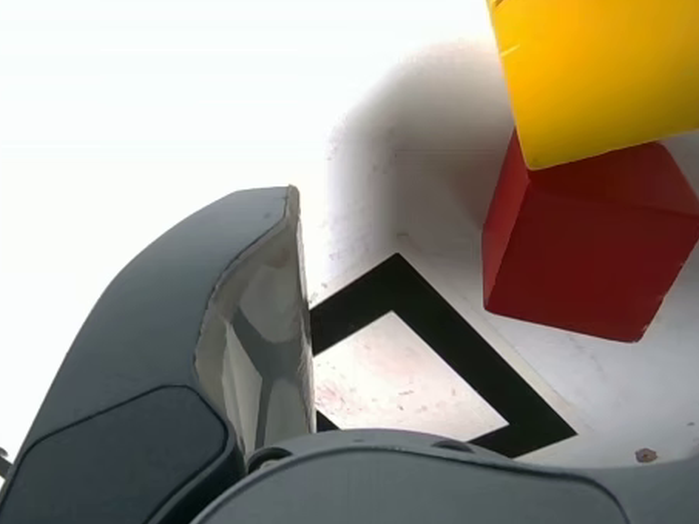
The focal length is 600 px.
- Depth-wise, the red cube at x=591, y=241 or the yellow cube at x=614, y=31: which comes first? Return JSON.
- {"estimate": "yellow cube"}
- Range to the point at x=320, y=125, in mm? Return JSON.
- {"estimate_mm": 183}
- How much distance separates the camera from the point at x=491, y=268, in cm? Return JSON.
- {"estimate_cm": 16.5}
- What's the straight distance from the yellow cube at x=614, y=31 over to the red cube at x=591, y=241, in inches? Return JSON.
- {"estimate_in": 1.9}
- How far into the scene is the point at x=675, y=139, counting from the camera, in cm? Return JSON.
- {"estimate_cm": 17.0}
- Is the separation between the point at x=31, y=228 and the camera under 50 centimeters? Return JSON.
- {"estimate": true}
